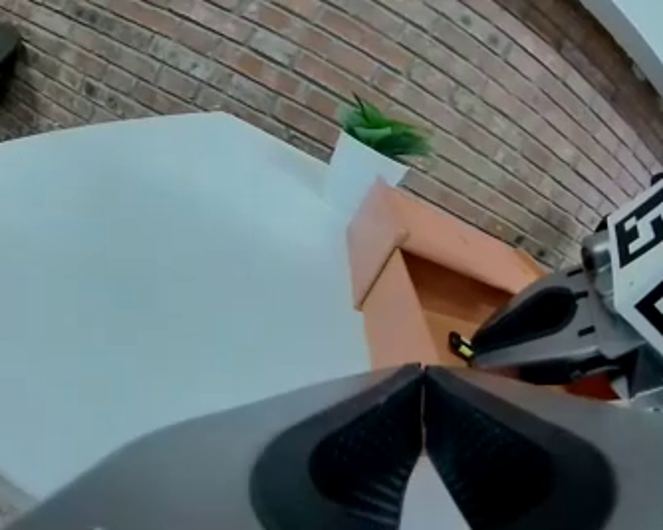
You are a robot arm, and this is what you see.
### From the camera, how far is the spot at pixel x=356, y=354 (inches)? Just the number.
8.1

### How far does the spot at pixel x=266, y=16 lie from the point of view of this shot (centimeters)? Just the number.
58.6

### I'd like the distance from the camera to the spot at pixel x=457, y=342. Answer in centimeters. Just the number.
22.5

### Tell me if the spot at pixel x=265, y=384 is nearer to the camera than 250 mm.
yes

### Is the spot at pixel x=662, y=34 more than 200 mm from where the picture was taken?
yes

